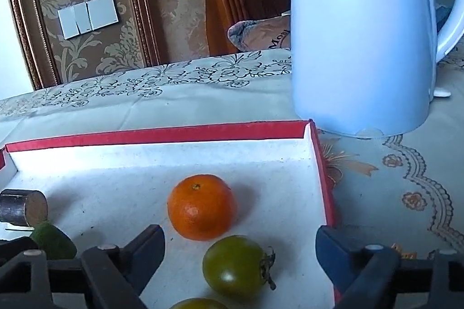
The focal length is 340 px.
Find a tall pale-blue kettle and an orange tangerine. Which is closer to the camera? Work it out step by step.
Tall pale-blue kettle: pixel (367, 11), depth ~ 25.3 cm
Orange tangerine: pixel (202, 207), depth ~ 19.4 cm
Comparison: 19.4 < 25.3
Answer: orange tangerine
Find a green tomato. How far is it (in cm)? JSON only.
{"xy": [236, 266], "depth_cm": 15.5}
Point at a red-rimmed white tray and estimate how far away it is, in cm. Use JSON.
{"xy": [158, 135], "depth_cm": 28.1}
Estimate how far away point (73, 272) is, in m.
0.080
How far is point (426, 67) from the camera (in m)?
0.279
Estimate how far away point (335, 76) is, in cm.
28.9
